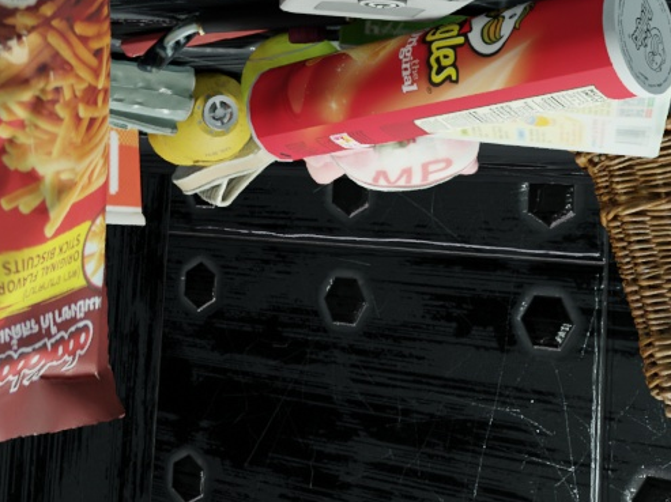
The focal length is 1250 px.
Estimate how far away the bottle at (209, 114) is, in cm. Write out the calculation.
Edge pixels: (149, 134), (252, 134)
Real size across the line of sight ≈ 8.3 cm
Size in the image = 252 - 149 = 103 px
Depth = focal length * real size / size in the image = 1250 * 8.3 / 103 = 100.7 cm
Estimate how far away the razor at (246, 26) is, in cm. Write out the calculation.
Edge pixels: (126, 55), (345, 19)
Real size across the line of sight ≈ 11.7 cm
Size in the image = sqrt((345 - 126)^2 + (55 - 19)^2) = 222 px
Depth = focal length * real size / size in the image = 1250 * 11.7 / 222 = 65.9 cm
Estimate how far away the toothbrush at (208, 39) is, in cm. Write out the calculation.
Edge pixels: (123, 53), (280, 28)
Real size across the line of sight ≈ 9.2 cm
Size in the image = sqrt((280 - 123)^2 + (53 - 28)^2) = 159 px
Depth = focal length * real size / size in the image = 1250 * 9.2 / 159 = 72.3 cm
